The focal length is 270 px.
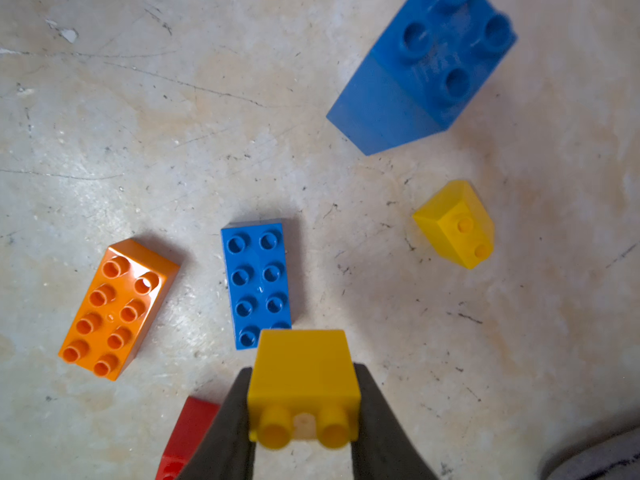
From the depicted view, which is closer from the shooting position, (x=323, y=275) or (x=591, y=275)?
(x=323, y=275)

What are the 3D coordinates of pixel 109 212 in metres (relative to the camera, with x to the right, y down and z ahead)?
(-0.119, -0.015, 0.143)

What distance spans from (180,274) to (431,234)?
149 mm

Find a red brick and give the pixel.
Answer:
(188,432)

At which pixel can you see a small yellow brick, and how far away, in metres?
[300, 357], 0.090 metres

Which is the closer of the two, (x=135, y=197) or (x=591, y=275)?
(x=135, y=197)

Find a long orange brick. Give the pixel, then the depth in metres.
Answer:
(117, 307), 0.134 metres

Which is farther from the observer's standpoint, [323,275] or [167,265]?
[323,275]

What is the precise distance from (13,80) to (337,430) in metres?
0.21

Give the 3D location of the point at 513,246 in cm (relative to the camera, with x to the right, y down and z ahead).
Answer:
(12.4, 0.4, 18.4)

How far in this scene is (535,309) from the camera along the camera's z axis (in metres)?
0.20

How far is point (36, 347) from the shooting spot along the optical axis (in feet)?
0.49

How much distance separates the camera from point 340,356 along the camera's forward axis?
0.304 feet

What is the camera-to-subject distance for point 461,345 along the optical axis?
0.625 feet

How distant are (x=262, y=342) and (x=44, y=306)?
0.489 ft

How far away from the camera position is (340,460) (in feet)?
0.63

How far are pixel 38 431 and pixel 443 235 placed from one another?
26.6 centimetres

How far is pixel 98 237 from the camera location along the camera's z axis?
0.14 meters

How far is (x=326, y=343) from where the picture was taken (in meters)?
0.10

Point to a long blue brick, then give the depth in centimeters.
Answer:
(257, 282), 14.2 centimeters

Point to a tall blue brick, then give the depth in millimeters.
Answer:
(425, 75), 82 millimeters

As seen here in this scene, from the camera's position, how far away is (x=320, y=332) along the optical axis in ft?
0.34
